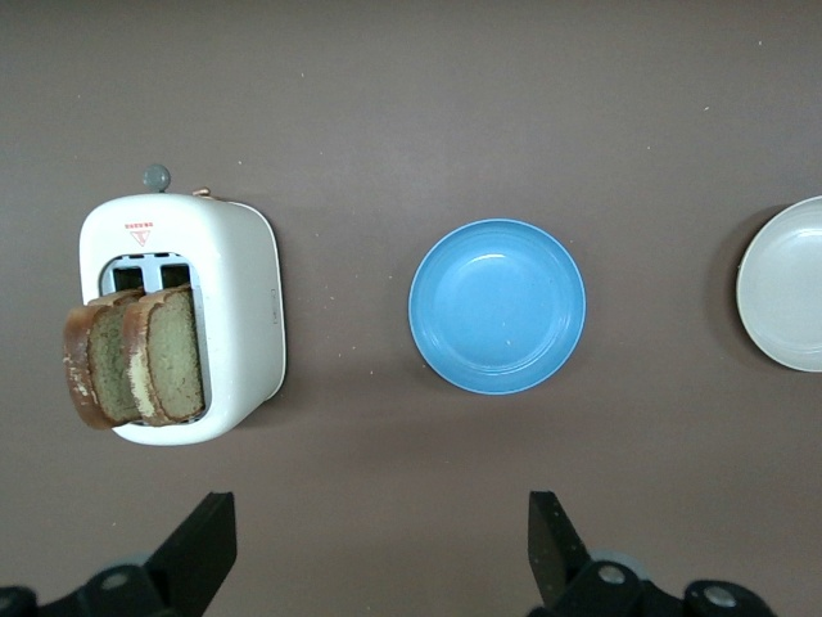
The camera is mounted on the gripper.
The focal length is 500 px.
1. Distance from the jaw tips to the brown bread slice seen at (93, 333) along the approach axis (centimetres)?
Looks like 20.2 cm.
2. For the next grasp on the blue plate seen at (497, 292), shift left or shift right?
Right, as far as I can tell.
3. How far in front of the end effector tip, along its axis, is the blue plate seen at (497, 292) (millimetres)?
Roughly 415 mm.
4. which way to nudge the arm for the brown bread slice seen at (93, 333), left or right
For the brown bread slice seen at (93, 333), it's left.
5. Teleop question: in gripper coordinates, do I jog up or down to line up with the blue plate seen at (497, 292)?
In the tool frame, pointing straight at the blue plate seen at (497, 292) requires the gripper to move up.
